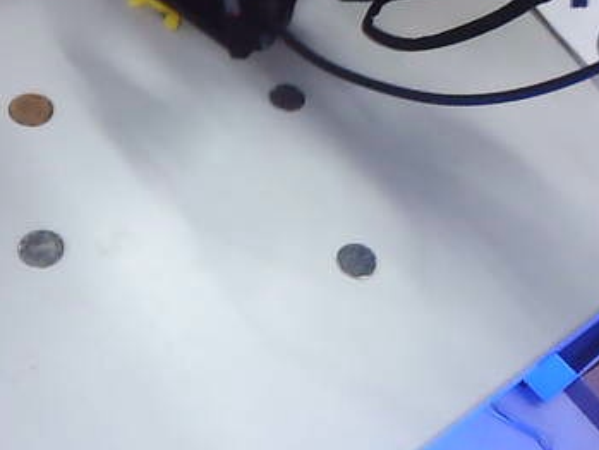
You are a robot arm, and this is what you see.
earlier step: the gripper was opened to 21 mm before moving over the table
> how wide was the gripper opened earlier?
it was opened to 21 mm.
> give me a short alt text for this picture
scattered coins on a pale surface
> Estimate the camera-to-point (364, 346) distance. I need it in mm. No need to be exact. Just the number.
333
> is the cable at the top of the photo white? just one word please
black
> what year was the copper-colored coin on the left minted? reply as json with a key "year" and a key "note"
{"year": null, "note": "can't tell from the photo"}
